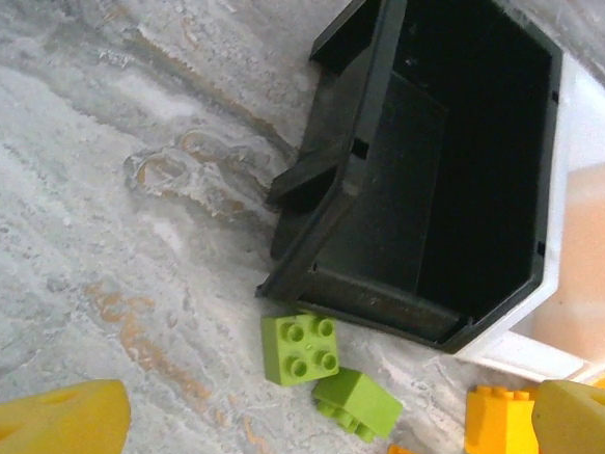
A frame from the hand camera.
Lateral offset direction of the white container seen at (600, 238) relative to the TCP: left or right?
right
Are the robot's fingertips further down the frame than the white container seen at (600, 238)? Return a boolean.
True
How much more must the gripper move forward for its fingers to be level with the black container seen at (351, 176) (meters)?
0.071
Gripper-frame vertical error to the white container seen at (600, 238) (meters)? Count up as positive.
-0.044
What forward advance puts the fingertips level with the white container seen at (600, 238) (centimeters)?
19.4
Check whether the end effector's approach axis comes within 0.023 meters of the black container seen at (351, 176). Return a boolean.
False
